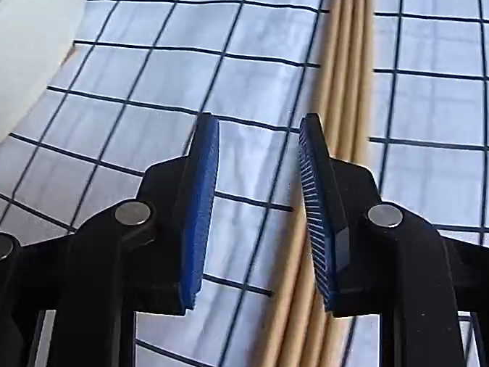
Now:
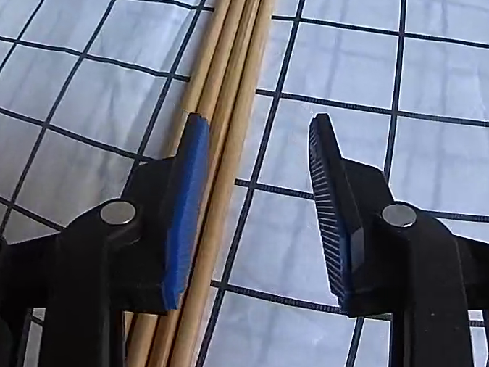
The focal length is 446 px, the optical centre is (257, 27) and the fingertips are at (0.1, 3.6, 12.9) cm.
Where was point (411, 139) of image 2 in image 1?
out of view
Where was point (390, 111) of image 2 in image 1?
[482, 147]
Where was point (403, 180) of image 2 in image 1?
out of view
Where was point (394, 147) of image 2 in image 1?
[488, 178]
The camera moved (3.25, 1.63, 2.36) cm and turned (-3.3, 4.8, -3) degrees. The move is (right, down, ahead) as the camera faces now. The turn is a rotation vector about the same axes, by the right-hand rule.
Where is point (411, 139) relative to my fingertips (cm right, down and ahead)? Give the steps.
In image 1: out of view, so can't triangulate
Depth by eye ≈ 15.9 cm
Right of the camera ≈ 5.8 cm
Down from the camera ≈ 4.3 cm
Offset = (right, down, depth) - fingertips = (5.8, 4.3, 15.9) - (0.1, 3.6, 12.9) = (5.7, 0.7, 3.0) cm
Would the fingertips close on that exact spot? no
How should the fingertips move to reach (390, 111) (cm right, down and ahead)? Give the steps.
In image 1: (482, 147)
Lens distortion: too large to triangulate
Depth by eye ≈ 16.8 cm
Right of the camera ≈ 5.2 cm
Down from the camera ≈ 3.3 cm
Offset = (right, down, depth) - fingertips = (5.2, 3.3, 16.8) - (0.1, 3.6, 12.9) = (5.1, -0.3, 3.9) cm
Would the fingertips close on that exact spot? no
